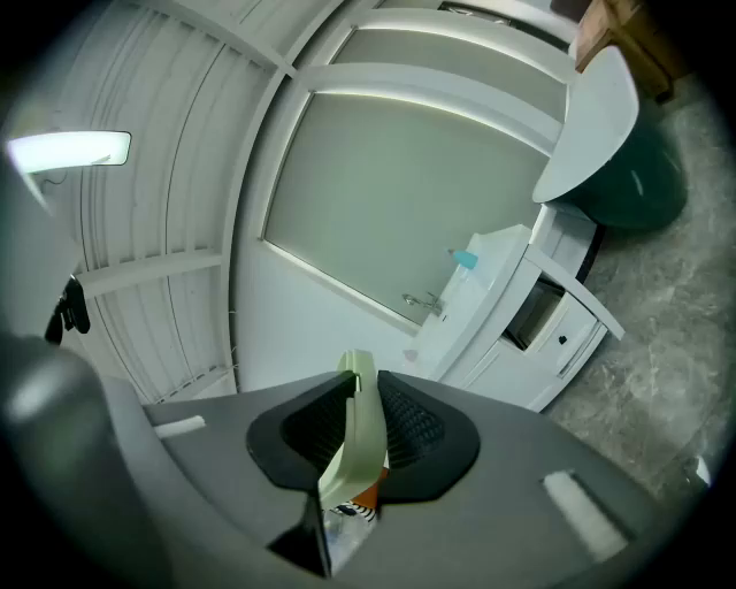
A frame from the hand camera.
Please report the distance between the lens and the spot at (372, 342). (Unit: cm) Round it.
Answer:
125 cm
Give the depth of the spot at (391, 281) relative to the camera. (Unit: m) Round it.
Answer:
1.26 m
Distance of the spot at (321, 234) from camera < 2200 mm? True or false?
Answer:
true
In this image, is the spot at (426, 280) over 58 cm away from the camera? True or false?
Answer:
true
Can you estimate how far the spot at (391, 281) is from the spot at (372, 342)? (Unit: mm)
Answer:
470 mm
